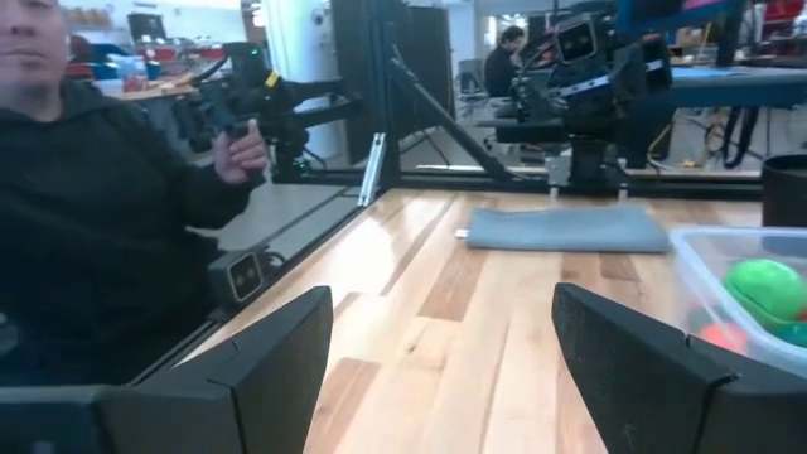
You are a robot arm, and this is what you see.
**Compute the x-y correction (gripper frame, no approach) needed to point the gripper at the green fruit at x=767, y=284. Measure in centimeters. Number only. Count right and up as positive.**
[+24.5, -8.2]

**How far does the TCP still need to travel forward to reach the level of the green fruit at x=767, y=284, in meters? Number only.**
0.160

